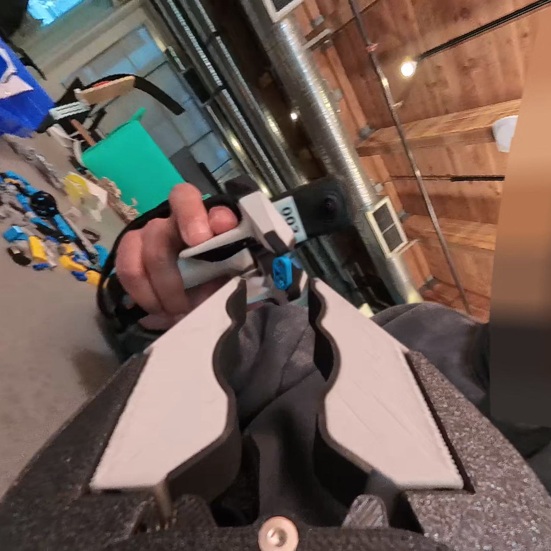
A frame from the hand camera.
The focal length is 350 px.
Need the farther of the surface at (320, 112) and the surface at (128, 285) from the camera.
The surface at (320, 112).
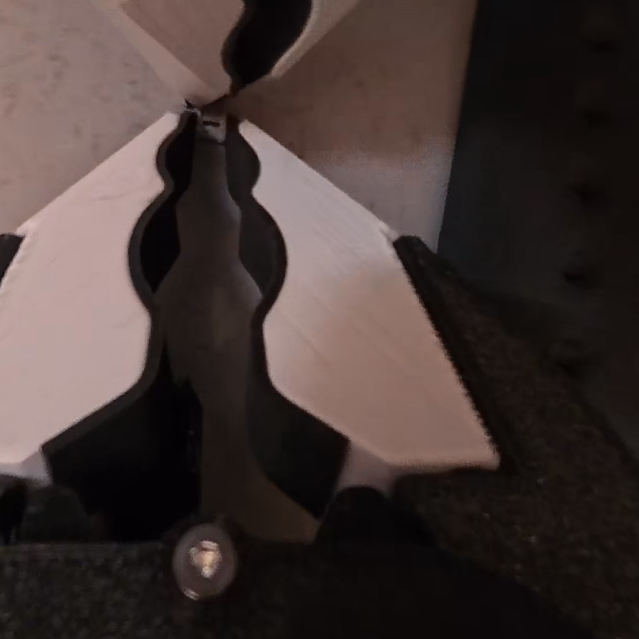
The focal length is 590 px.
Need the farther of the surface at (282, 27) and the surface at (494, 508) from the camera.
The surface at (282, 27).
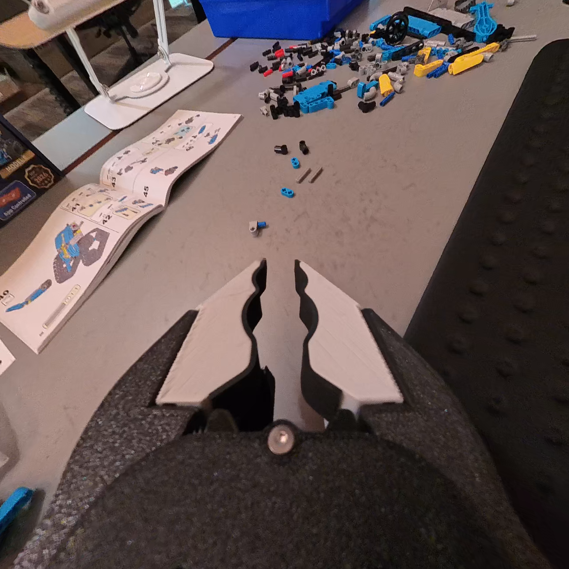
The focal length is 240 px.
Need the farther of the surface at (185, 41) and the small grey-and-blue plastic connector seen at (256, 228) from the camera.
The surface at (185, 41).
